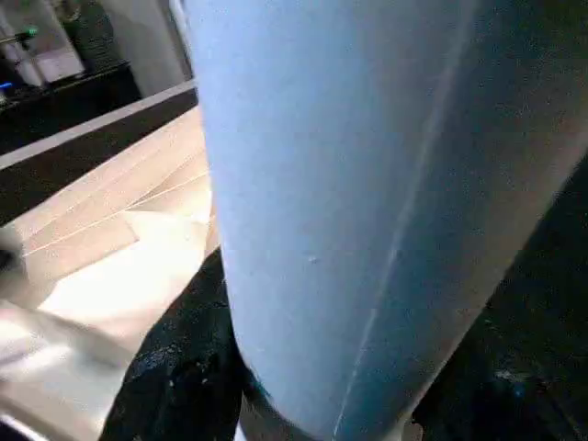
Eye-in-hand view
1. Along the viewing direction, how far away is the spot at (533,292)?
About 9.1 in from the camera.
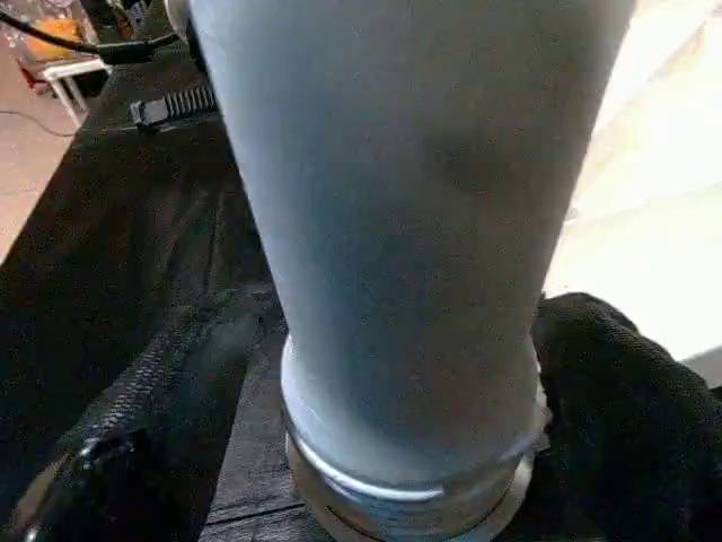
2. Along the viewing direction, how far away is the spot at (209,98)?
About 12.0 in from the camera.
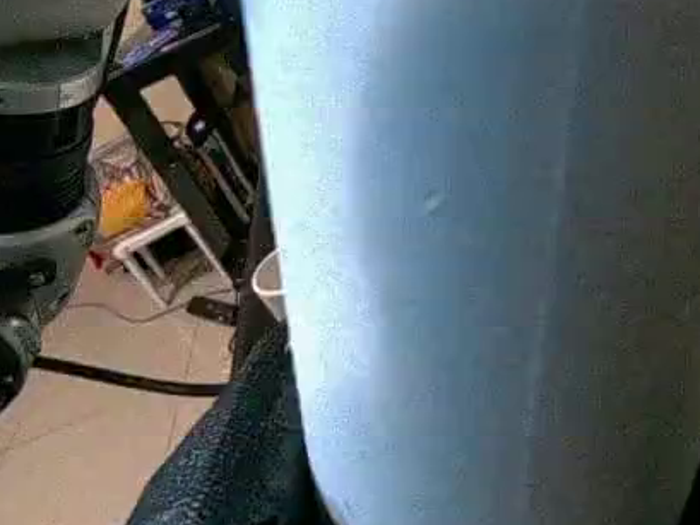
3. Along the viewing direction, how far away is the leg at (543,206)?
About 1.8 in from the camera.
